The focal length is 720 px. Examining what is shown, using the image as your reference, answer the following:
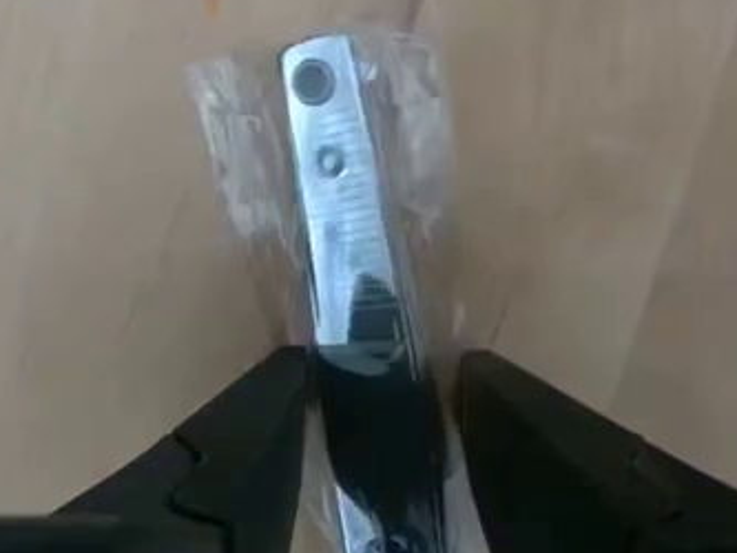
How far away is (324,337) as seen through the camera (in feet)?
0.34

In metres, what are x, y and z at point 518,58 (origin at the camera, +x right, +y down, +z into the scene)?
(0.022, -0.032, 0.105)

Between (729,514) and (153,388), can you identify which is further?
(153,388)

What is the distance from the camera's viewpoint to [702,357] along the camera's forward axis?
11.2 cm

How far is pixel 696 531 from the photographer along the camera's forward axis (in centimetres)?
5.9

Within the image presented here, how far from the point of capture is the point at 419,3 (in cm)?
10.4

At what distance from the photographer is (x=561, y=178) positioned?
0.354ft

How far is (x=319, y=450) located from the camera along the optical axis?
0.11 m

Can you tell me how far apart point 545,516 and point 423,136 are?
0.06 metres

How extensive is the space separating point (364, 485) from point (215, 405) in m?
0.03

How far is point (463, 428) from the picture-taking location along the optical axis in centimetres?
10.5

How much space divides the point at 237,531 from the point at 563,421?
0.04 metres

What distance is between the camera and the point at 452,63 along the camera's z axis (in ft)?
0.34

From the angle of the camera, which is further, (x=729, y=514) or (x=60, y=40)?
(x=60, y=40)

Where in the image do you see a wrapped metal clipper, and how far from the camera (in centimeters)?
(350, 268), 10.1 centimeters

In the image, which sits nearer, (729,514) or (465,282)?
(729,514)

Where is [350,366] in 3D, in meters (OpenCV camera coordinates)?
(-0.003, 0.013, 0.103)

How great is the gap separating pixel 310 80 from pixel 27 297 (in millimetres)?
54
